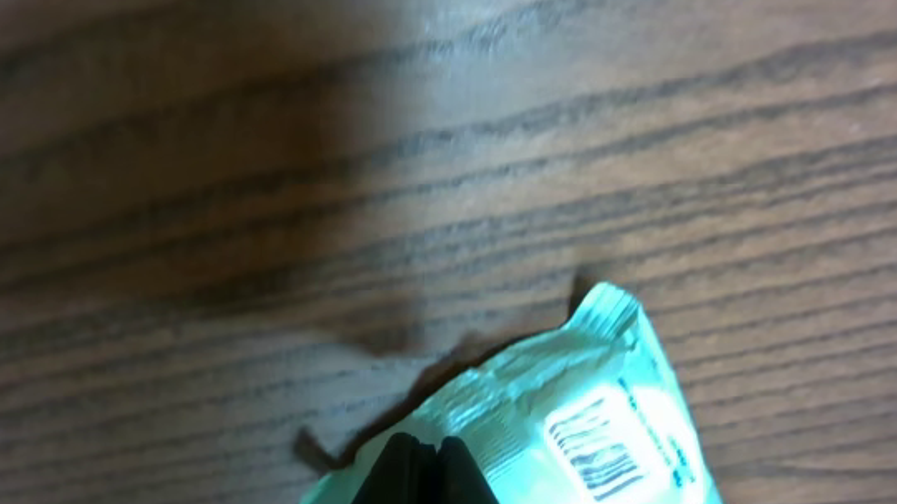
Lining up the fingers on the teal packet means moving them 27 mm right and 3 mm up.
